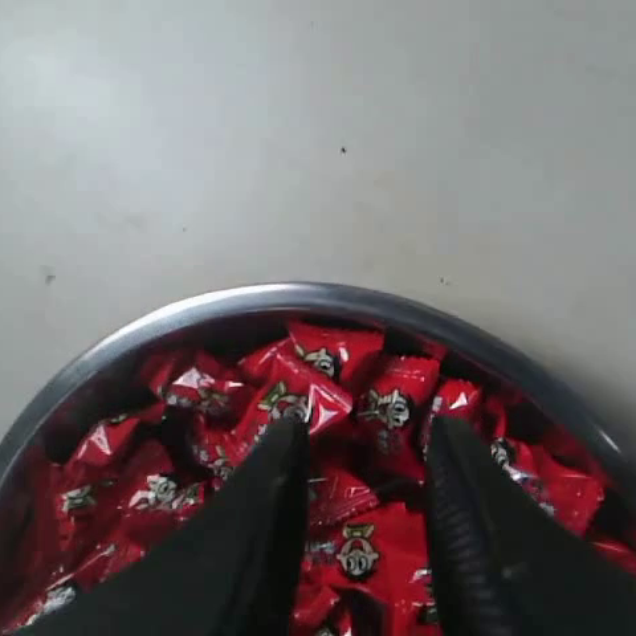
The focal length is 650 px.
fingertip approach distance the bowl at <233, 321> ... 3.1 inches
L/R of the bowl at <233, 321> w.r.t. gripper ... Left
